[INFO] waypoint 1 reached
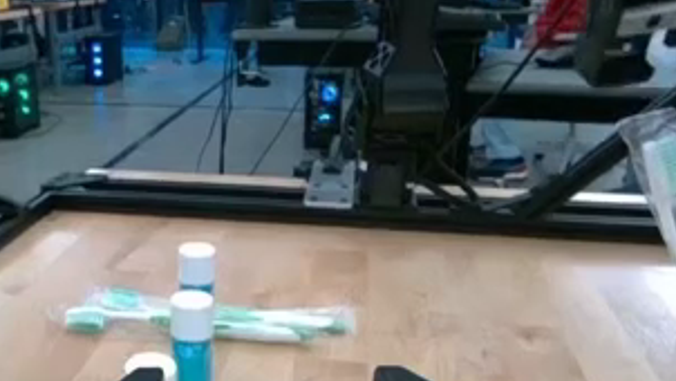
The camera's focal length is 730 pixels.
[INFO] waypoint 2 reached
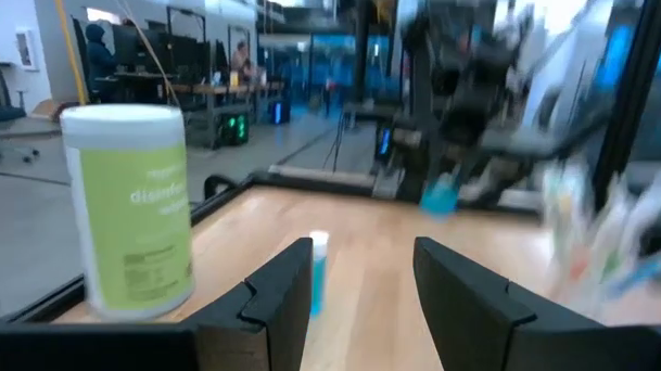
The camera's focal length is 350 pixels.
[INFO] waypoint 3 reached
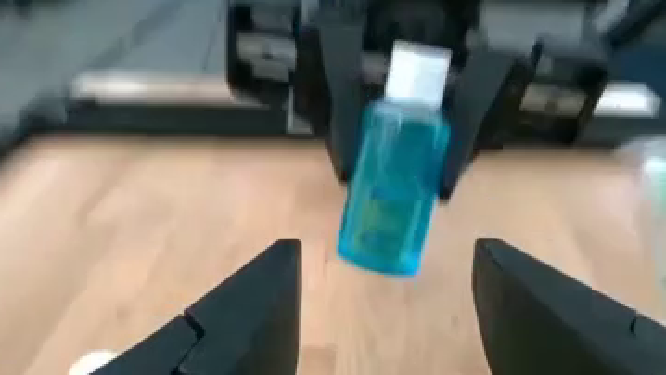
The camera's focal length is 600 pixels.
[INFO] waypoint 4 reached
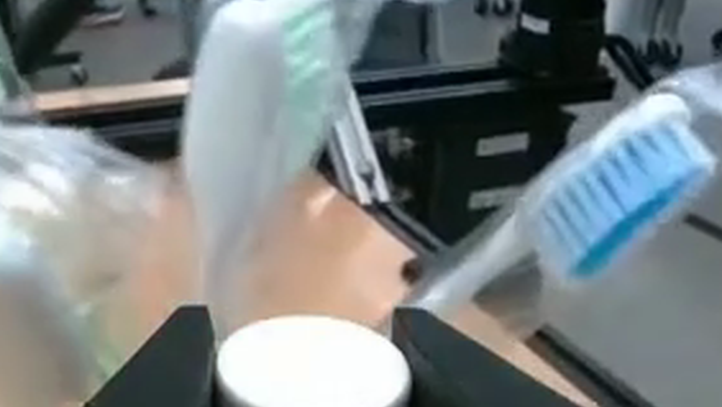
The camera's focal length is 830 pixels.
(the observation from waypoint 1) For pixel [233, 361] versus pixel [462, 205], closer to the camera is pixel [233, 361].
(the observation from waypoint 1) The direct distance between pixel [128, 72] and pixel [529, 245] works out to 214 inches.
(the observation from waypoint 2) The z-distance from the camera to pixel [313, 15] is 213 inches.
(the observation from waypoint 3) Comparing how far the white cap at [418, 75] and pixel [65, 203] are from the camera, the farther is pixel [65, 203].
